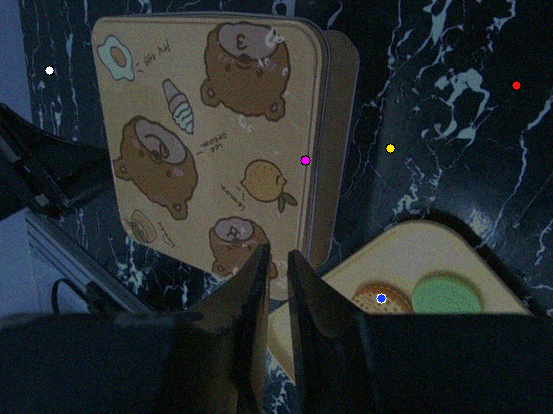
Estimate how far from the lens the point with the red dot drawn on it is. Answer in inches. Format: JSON {"result_in": 7.1}
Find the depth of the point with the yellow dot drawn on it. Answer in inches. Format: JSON {"result_in": 9.0}
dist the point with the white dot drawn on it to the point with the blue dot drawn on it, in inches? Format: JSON {"result_in": 19.0}
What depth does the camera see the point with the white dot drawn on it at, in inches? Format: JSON {"result_in": 17.0}
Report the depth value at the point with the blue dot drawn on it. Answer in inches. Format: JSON {"result_in": 9.9}
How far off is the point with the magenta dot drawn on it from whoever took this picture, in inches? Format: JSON {"result_in": 7.8}
